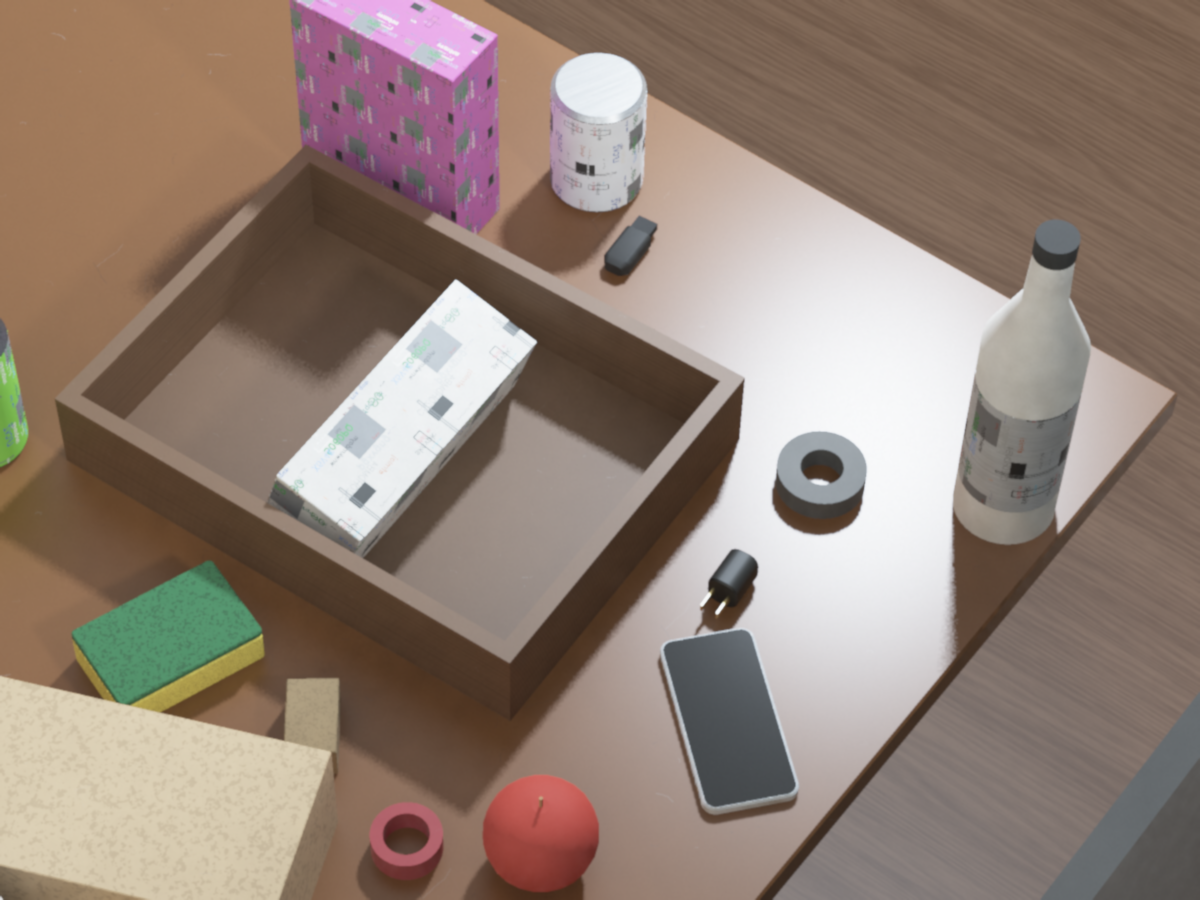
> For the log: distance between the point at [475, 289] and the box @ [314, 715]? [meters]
0.40
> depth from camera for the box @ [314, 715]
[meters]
2.19
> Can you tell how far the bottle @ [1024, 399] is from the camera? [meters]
2.19
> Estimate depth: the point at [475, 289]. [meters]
2.42
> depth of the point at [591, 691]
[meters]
2.24
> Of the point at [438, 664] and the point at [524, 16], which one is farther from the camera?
point at [524, 16]
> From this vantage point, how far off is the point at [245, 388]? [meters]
2.39
